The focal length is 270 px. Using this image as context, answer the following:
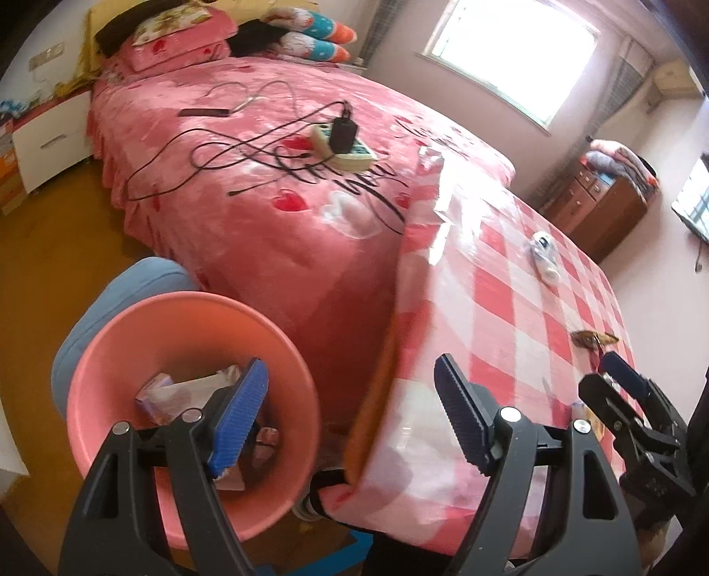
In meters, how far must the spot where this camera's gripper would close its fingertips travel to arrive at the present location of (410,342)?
0.04

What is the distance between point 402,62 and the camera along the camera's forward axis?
6.700 feet

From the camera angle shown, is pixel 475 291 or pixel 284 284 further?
pixel 284 284

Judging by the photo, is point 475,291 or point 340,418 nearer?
point 475,291

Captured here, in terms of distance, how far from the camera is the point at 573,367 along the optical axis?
0.735 ft

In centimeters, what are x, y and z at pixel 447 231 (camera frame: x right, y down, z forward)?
(9.2, -5.5, 24.5)

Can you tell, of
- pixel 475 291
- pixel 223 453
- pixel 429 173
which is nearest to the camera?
pixel 223 453

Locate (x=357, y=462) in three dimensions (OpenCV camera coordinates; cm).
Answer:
(0.4, 8.9, 12.0)

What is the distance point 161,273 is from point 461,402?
319 millimetres

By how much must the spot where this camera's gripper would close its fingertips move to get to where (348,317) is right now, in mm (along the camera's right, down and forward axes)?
(-2, -4, 172)

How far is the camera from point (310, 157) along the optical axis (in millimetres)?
487

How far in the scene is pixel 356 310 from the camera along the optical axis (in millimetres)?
306

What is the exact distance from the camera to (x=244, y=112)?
57.0cm

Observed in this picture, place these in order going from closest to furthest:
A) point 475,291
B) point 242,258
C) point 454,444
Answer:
point 454,444 < point 475,291 < point 242,258

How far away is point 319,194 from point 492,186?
34.4 cm

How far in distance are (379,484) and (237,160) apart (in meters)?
0.48

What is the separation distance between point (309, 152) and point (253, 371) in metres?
0.51

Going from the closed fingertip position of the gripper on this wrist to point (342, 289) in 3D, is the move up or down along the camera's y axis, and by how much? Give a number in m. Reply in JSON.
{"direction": "up", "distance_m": 0.035}

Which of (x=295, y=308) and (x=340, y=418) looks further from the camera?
(x=295, y=308)

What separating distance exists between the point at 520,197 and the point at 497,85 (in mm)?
1177

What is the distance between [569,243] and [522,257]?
0.33 m

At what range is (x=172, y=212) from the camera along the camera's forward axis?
0.37 metres

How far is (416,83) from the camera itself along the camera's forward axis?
6.962ft

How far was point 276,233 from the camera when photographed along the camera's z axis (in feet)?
1.08

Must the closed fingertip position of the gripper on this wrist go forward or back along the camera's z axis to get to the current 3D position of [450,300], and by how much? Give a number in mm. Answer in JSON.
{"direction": "forward", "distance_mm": 60}

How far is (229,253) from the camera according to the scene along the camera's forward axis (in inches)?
13.35

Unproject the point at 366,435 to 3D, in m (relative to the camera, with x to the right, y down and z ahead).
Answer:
(0.009, 0.078, 0.130)
